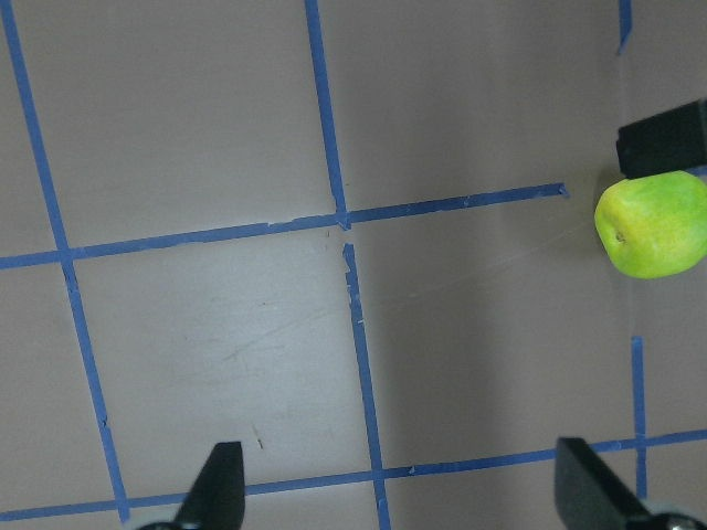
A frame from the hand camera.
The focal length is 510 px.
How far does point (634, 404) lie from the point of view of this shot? Roughly 46.0cm
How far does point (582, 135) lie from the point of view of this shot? Roughly 41.8cm
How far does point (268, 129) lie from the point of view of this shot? Roughly 41.9cm
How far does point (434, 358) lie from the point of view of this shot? Roughly 45.3cm
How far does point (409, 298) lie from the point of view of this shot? Roughly 44.3cm
